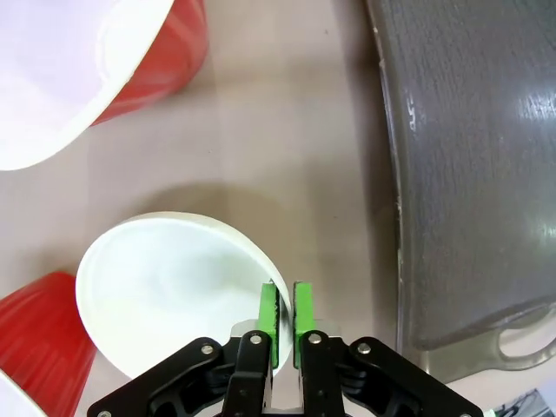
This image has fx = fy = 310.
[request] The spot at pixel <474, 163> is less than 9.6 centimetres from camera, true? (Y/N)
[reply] N
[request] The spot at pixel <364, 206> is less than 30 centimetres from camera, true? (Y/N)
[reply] Y
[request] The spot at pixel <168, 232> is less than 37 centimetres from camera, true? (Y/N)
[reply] Y
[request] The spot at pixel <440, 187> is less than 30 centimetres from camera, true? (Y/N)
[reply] Y
